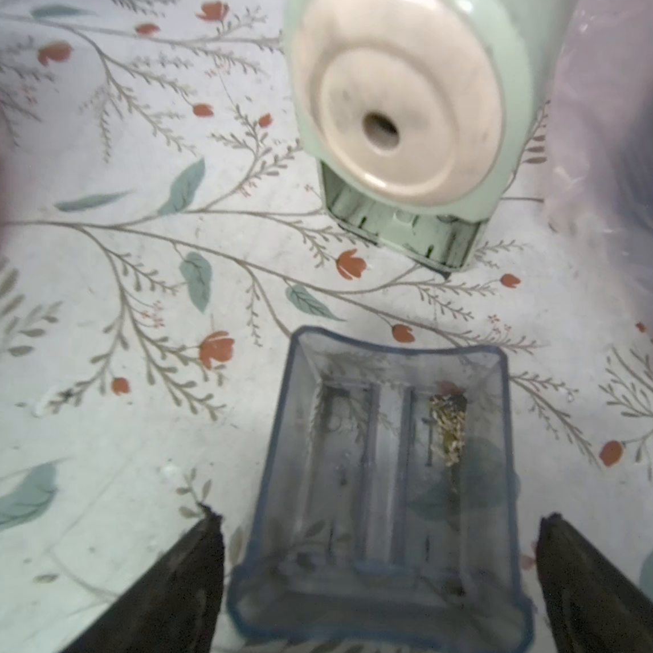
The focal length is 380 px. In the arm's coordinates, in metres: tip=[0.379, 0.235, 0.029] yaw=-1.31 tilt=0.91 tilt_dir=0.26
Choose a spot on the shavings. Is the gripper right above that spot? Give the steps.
Shavings: at (451, 423)
Going straight down, the gripper lands at: (384, 542)
Error right in the image ≈ 0.021 m
Error up in the image ≈ 0.032 m
Image right, in the arm's axes = (cos(yaw), sin(yaw)) = (cos(-1.31), sin(-1.31)) = (0.258, -0.966)
Image up, in the arm's axes = (-sin(yaw), cos(yaw)) = (0.966, 0.258)
Move = error right · image right + error up · image up = 0.021 · (0.258, -0.966) + 0.032 · (0.966, 0.258) = (0.036, -0.012) m
Goal = tip + move = (0.379, 0.235) + (0.036, -0.012) = (0.415, 0.223) m
Distance to move = √(0.036² + (-0.012)²) = 0.038 m
Lined up (within 0.02 m)? 0.038 ≥ 0.02, so no
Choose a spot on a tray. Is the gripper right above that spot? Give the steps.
Tray: at (382, 489)
Going straight down, the gripper lands at: (384, 542)
Error right in the image ≈ -0.001 m
Error up in the image ≈ 0.014 m
Image right, in the arm's axes = (cos(yaw), sin(yaw)) = (cos(-1.31), sin(-1.31)) = (0.258, -0.966)
Image up, in the arm's axes = (-sin(yaw), cos(yaw)) = (0.966, 0.258)
Move = error right · image right + error up · image up = -0.001 · (0.258, -0.966) + 0.014 · (0.966, 0.258) = (0.013, 0.005) m
Goal = tip + move = (0.379, 0.235) + (0.013, 0.005) = (0.392, 0.240) m
Distance to move = √(0.013² + 0.005²) = 0.014 m
Lined up (within 0.02 m)? 0.014 < 0.02, so yes
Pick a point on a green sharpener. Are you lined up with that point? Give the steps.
Green sharpener: at (403, 110)
Going straight down, the gripper lands at: (384, 542)
Error right in the image ≈ 0.002 m
Error up in the image ≈ 0.074 m
Image right, in the arm's axes = (cos(yaw), sin(yaw)) = (cos(-1.31), sin(-1.31)) = (0.258, -0.966)
Image up, in the arm's axes = (-sin(yaw), cos(yaw)) = (0.966, 0.258)
Move = error right · image right + error up · image up = 0.002 · (0.258, -0.966) + 0.074 · (0.966, 0.258) = (0.072, 0.017) m
Goal = tip + move = (0.379, 0.235) + (0.072, 0.017) = (0.451, 0.252) m
Distance to move = √(0.072² + 0.017²) = 0.074 m
Lined up (within 0.02 m)? 0.074 ≥ 0.02, so no
